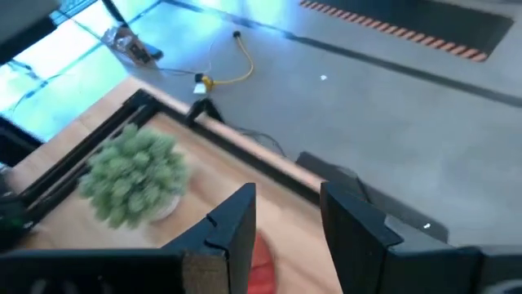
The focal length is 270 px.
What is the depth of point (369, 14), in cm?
202.8
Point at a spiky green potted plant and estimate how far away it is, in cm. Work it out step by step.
Position in the image: (133, 184)
Endpoints: (95, 209), (172, 151)
Apparent size = sqrt((172 - 95)**2 + (209 - 151)**2) = 96 px
Physical size ~ 13.2 cm
Distance = focal length * physical size / apparent size = 270 * 13.2 / 96 = 37.1 cm
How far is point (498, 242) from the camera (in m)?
1.061
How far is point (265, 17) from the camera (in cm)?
226.9
